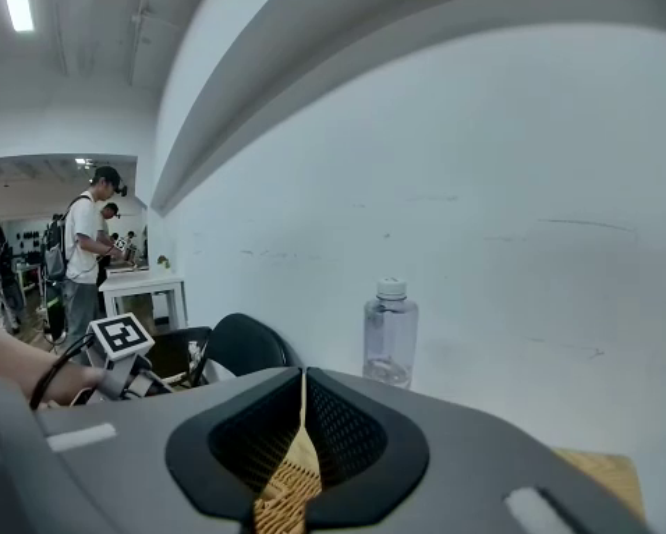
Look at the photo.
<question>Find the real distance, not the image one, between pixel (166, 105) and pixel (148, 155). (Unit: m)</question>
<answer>Close to 1.135 meters.</answer>
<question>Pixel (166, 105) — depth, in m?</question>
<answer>About 1.051 meters from the camera.</answer>
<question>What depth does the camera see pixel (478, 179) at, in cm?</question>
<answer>Close to 23.0 centimeters.</answer>
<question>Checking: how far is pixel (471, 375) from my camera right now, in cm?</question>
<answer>Its depth is about 25.0 centimeters.</answer>
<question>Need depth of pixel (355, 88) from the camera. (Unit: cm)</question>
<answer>About 31.7 centimeters from the camera.</answer>
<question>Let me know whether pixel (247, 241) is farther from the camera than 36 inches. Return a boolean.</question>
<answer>False</answer>
